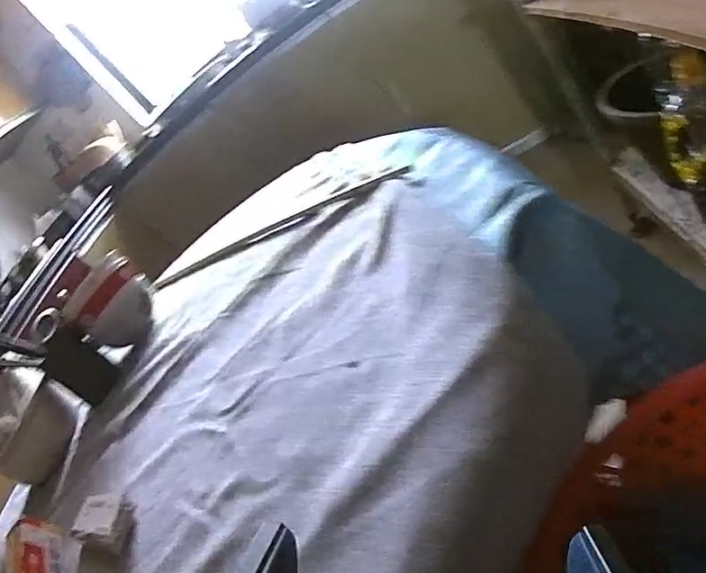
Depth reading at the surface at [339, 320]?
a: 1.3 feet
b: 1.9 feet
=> a
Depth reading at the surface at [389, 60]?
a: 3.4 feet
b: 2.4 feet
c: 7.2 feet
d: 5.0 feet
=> d
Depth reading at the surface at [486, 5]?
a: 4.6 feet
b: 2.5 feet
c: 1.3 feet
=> a
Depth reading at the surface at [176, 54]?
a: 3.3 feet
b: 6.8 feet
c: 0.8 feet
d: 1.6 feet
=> b
